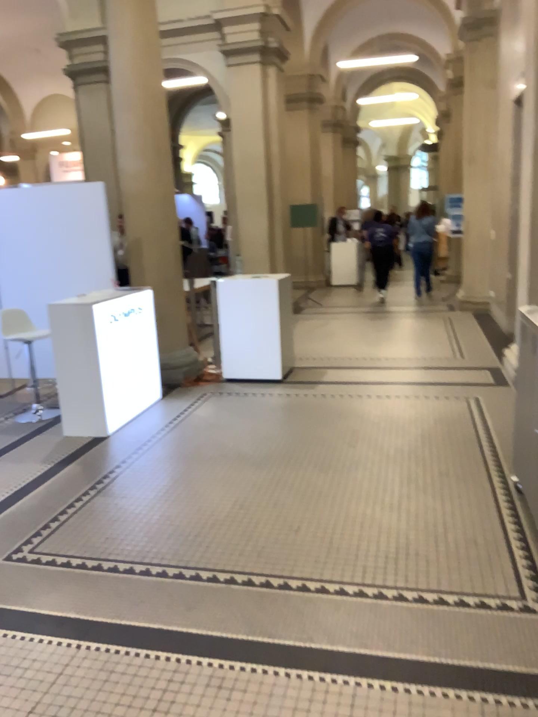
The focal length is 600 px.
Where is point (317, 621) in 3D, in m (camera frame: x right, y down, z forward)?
(0.18, 1.01, 2.31)

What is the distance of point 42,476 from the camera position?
3.86m

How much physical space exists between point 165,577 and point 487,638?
4.38 feet

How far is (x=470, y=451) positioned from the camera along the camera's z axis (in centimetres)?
390

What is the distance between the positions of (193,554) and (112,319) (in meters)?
2.32

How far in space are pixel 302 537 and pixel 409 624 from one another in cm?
77

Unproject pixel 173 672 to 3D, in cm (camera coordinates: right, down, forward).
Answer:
(-34, 110, 210)

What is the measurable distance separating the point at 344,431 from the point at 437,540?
1.59m

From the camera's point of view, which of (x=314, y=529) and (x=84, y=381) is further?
(x=84, y=381)

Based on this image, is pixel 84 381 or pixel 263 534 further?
pixel 84 381

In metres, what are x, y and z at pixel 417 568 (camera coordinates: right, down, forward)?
(0.64, 0.92, 2.63)

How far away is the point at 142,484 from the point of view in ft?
12.0

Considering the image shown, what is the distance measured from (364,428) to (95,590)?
2.37 m

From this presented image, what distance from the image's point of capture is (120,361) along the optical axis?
4.75 metres

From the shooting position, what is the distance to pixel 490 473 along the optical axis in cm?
354

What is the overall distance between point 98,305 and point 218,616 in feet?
8.88

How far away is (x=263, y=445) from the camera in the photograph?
4.21 meters

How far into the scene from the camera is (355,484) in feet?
11.5

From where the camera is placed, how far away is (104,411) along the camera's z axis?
14.8ft

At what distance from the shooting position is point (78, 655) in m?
2.21
